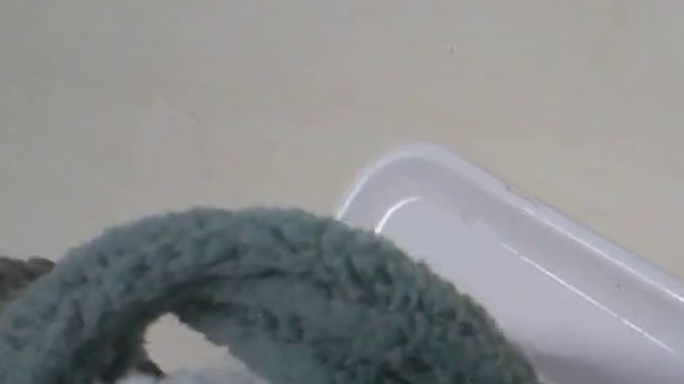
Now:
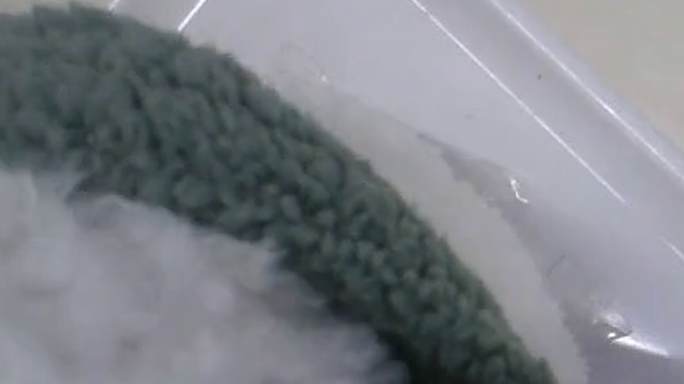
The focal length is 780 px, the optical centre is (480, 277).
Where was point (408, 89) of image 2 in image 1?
[511, 317]
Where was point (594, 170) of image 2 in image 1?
out of view
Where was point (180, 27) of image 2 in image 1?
hidden
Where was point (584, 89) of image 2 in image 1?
[660, 288]
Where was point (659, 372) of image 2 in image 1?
out of view
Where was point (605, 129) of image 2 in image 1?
out of view
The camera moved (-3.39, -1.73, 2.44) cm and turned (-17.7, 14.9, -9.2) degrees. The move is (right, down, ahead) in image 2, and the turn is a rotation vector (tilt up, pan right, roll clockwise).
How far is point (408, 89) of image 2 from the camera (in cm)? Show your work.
Match in image 1: (511, 317)
Lens distortion: small
Without the rotation = (511, 317) rotated by (17.7, -14.9, 9.2) degrees = (315, 57)
Parallax in x = 315 - 408 = -93 px
Pixels from centre = 315 - 480 = -165 px
Depth = (focal length × move right - pixels from centre × move ahead) / parallax = (780 × (-3.39) - (-165) × 2.44) / (-93) = (-2644.2 - (-402.6)) / (-93) = -2241.6 / (-93) = 24.1 cm
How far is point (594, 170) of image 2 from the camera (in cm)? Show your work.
Match in image 1: out of view, so can't triangulate
Estimated depth ≈ 23.5 cm
